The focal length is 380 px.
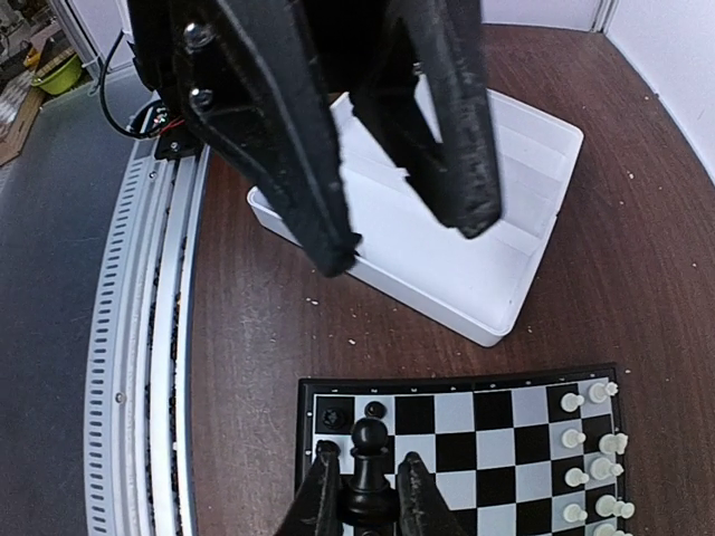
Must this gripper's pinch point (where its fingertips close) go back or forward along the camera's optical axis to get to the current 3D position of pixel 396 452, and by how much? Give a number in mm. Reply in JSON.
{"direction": "forward", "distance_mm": 177}

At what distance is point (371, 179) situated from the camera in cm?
39.8

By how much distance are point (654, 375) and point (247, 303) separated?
0.408 metres

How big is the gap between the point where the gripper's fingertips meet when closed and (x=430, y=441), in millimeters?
203

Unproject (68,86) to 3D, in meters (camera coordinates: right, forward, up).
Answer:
(-0.616, 0.564, 0.374)

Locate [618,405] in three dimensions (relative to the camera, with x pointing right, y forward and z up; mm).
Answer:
(224, 265, -123)

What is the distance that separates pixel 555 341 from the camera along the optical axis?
12.33 inches

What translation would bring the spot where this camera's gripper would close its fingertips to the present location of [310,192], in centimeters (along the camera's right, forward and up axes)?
(-1.1, -2.7, 6.7)

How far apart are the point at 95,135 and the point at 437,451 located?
25.30 inches

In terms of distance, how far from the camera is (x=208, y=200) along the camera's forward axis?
1.330 feet

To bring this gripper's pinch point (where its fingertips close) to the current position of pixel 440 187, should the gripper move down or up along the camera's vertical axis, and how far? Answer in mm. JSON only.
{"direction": "up", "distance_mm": 73}

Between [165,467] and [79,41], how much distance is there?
2.404ft

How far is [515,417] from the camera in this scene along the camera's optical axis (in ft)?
0.896

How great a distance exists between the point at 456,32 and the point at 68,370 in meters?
0.457

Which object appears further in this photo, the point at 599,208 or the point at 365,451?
the point at 599,208

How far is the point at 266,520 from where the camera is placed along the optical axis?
0.855 ft

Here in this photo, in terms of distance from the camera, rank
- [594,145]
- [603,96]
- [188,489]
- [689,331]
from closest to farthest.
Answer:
[188,489] < [689,331] < [594,145] < [603,96]

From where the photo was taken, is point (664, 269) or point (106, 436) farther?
point (664, 269)

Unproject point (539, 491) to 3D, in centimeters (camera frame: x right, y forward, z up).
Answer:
(14.0, 24.3, -18.1)

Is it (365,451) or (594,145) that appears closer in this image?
(365,451)

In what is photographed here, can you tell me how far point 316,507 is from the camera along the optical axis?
0.215ft

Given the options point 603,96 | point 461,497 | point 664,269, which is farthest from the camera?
point 603,96

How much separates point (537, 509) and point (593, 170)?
37.7cm

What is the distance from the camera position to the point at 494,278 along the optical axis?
1.116ft

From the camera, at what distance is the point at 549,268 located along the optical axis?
0.345m

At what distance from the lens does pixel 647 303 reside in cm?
32.0

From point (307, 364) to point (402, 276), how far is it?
0.383ft
